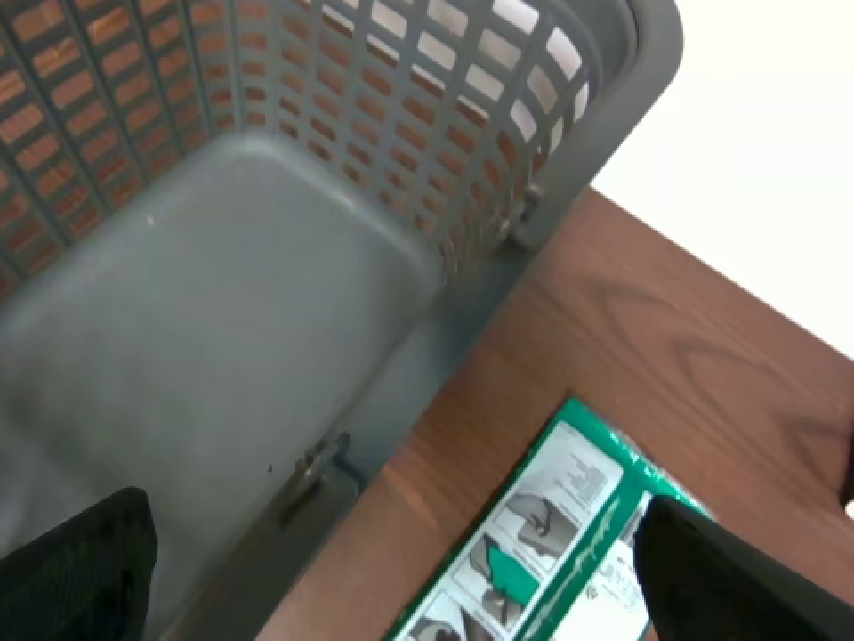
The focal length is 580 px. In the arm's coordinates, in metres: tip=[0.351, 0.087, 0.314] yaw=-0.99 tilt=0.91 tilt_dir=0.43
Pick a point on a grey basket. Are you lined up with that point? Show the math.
Grey basket: pixel (310, 161)
Where the gripper would land if lowered straight down: (307, 578)
Gap right in the image ≈ -0.023 m
Gap up in the image ≈ 0.328 m
Image right, in the arm's axes = (cos(yaw), sin(yaw)) = (cos(-0.99), sin(-0.99)) = (0.549, -0.836)
Image up, in the arm's axes = (-sin(yaw), cos(yaw)) = (0.836, 0.549)
Move = gap right × image right + gap up × image up = -0.023 × (0.549, -0.836) + 0.328 × (0.836, 0.549) = (0.262, 0.199) m
Target = tip + move = (0.351, 0.087) + (0.262, 0.199) = (0.613, 0.286) m
Length of the move = √(0.262² + 0.199²) = 0.329 m
Lined up (within 0.02 m)? 0.329 ≥ 0.02, so no
